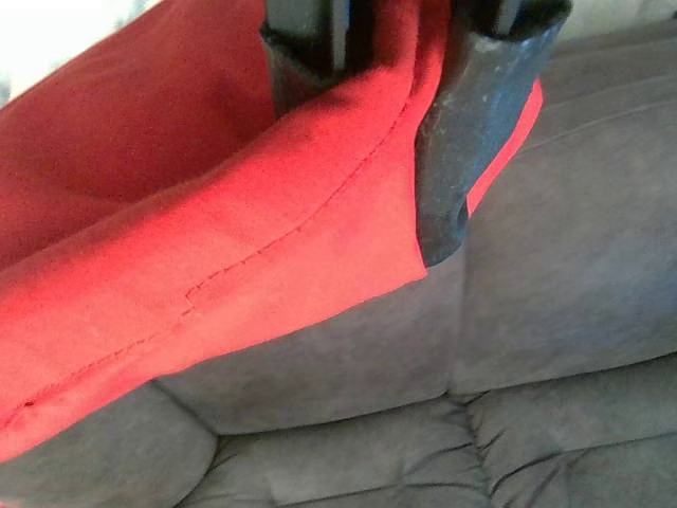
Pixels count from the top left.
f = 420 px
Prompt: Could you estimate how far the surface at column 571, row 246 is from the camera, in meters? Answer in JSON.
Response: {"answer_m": 0.506}

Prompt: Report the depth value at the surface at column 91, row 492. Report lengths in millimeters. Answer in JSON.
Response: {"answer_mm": 621}

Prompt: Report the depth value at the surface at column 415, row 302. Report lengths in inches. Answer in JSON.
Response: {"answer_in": 21.9}

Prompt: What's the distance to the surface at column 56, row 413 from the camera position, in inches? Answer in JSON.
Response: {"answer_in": 2.6}

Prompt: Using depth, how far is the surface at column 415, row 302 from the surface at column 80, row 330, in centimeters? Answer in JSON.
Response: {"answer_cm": 51.5}

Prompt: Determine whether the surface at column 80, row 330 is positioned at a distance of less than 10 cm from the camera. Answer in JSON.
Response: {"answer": true}

